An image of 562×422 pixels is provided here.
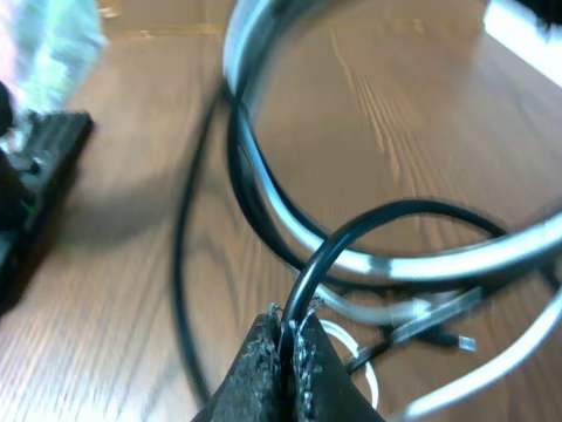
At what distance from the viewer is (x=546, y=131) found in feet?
1.719

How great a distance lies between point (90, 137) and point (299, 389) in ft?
1.728

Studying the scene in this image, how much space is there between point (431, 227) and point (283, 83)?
0.357 metres

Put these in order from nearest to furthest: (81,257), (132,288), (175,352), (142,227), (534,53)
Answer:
(175,352) → (132,288) → (81,257) → (142,227) → (534,53)

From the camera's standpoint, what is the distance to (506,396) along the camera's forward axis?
0.270 metres

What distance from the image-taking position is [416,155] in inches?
18.92

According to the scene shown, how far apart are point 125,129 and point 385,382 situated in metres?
0.448

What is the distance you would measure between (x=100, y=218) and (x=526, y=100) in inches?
24.79

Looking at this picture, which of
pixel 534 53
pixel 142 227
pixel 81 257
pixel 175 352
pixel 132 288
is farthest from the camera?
pixel 534 53

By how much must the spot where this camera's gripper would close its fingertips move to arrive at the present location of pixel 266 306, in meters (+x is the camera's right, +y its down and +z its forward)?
(-0.011, 0.046, 0.227)

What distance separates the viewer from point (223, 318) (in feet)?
1.029

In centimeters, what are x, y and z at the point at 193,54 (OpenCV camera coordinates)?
(-16.4, -29.3, 70.7)

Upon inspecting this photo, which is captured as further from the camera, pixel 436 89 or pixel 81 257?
pixel 436 89

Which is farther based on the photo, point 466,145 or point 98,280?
point 466,145

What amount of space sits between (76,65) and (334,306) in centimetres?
81.8

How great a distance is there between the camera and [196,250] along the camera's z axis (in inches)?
14.41

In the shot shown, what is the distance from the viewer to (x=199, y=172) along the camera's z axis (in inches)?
17.81

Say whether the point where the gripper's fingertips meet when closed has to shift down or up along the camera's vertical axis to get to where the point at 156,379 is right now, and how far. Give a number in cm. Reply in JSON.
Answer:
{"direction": "down", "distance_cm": 8.9}

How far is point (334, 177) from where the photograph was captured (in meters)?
0.446

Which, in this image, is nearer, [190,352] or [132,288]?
[190,352]

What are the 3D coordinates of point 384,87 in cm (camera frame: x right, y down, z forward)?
(16.8, -20.1, 61.6)

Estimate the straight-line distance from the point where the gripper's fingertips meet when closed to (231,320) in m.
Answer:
0.227

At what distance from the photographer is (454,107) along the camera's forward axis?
572 millimetres

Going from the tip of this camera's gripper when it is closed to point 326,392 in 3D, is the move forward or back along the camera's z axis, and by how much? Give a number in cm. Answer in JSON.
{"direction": "back", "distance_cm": 3.3}

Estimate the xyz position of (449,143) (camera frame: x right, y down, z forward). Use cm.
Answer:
(22.2, -8.9, 50.1)

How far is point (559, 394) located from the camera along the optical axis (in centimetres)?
27.2

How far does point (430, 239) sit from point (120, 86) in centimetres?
52.8
